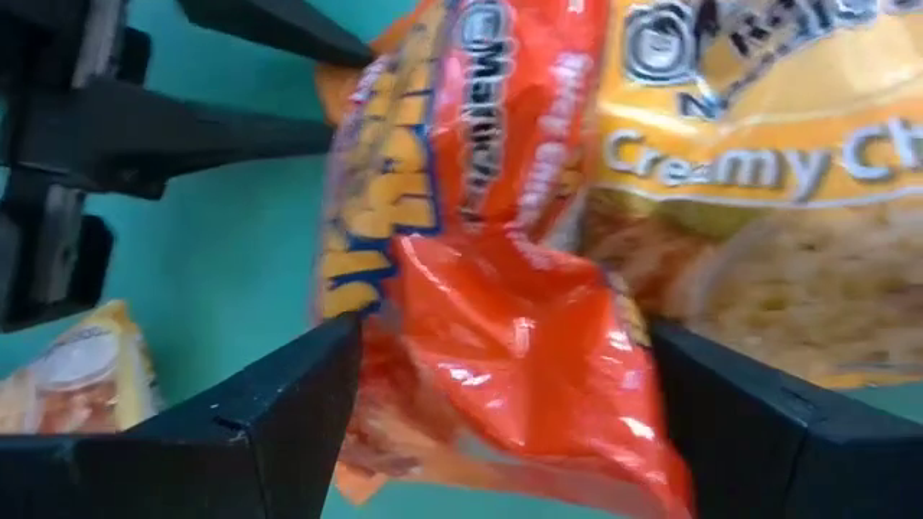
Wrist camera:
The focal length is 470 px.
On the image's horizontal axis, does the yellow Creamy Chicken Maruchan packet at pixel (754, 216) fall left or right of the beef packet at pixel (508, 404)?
right
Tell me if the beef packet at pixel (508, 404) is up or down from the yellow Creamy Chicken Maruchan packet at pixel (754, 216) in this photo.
down
